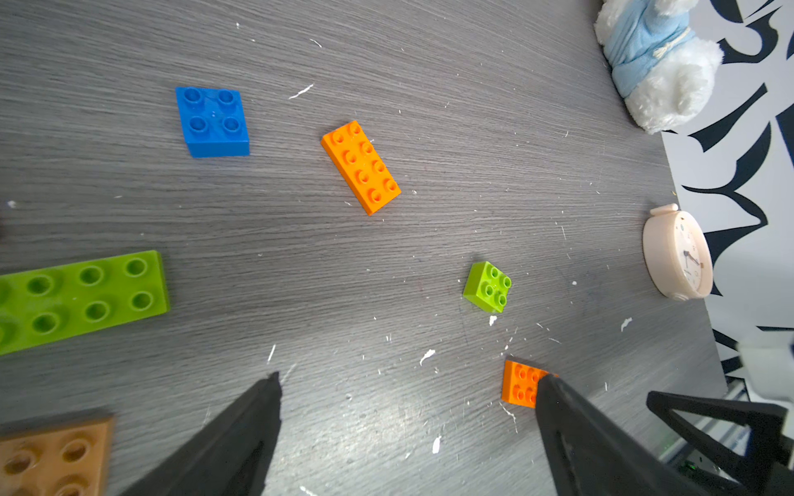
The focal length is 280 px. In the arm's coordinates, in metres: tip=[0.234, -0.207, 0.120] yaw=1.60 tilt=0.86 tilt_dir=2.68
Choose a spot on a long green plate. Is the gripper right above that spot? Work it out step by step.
Long green plate: pixel (81, 296)
Going straight down, the gripper lands at: (328, 358)
Offset right in the image: about -0.119 m
Offset up in the image: about 0.032 m
Image right, in the arm's axes = (cos(yaw), sin(yaw)) = (cos(1.60), sin(1.60)) = (-0.029, 1.000)
Image up, in the arm's axes = (-sin(yaw), cos(yaw)) = (-1.000, -0.029)
Move = offset right * image right + offset up * image up = -0.119 * (-0.029, 1.000) + 0.032 * (-1.000, -0.029) = (-0.029, -0.120) m
New position = tip + move = (0.234, -0.207) + (-0.029, -0.120) = (0.205, -0.327) m
Distance to move = sqrt((-0.029)^2 + (-0.120)^2) = 0.123 m
Lined up (within 0.02 m)? 0.123 >= 0.02, so no
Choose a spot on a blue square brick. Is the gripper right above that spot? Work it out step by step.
Blue square brick: pixel (213, 121)
Going straight down, the gripper lands at: (328, 358)
Offset right in the image: about -0.080 m
Offset up in the image: about 0.127 m
Image right, in the arm's axes = (cos(yaw), sin(yaw)) = (cos(1.60), sin(1.60)) = (-0.029, 1.000)
Image up, in the arm's axes = (-sin(yaw), cos(yaw)) = (-1.000, -0.029)
Move = offset right * image right + offset up * image up = -0.080 * (-0.029, 1.000) + 0.127 * (-1.000, -0.029) = (-0.125, -0.084) m
New position = tip + move = (0.234, -0.207) + (-0.125, -0.084) = (0.109, -0.291) m
Distance to move = sqrt((-0.125)^2 + (-0.084)^2) = 0.151 m
Lined up (within 0.02 m)? 0.151 >= 0.02, so no
